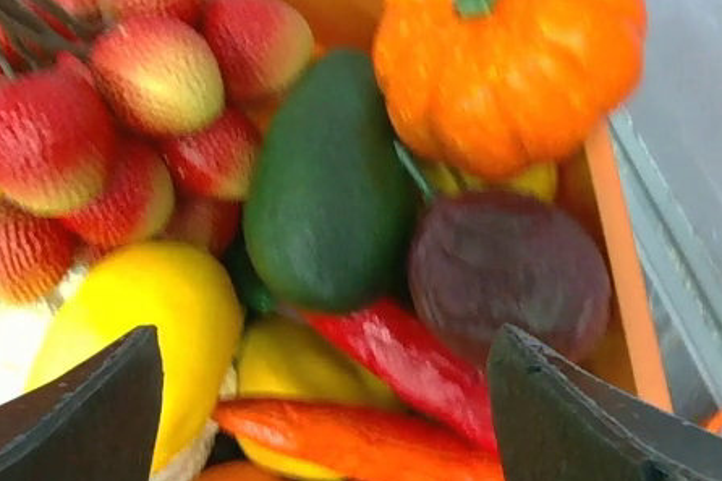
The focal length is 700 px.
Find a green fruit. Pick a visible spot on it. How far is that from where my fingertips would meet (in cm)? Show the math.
Where the fingertips would meet: pixel (324, 338), depth: about 15.0 cm
Green fruit: pixel (332, 200), depth: about 21.2 cm
Forward = object depth - fingertip depth = 21.2 - 15.0 = 6.2 cm
Right of the fingertips: about 0.2 cm
Down from the fingertips: about -3.5 cm
Total distance = sqrt(forward^2 + right^2 + down^2) = sqrt(6.2^2 + 0.2^2 + (-3.5)^2) = 7.1 cm
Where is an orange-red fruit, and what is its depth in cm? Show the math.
Position in the image: (151, 55)
Edges: (138, 18), (180, 133)
Apparent size = sqrt((180 - 138)^2 + (133 - 18)^2) = 122 px
Physical size: about 3.5 cm
Depth = focal length * physical size / apparent size = 700 * 3.5 / 122 = 20.1 cm
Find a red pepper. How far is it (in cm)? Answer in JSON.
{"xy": [384, 447], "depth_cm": 24.3}
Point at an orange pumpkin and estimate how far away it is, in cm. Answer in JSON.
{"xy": [509, 39], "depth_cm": 18.6}
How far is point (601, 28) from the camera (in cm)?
17.9
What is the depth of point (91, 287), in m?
0.221
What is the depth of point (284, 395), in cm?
25.1
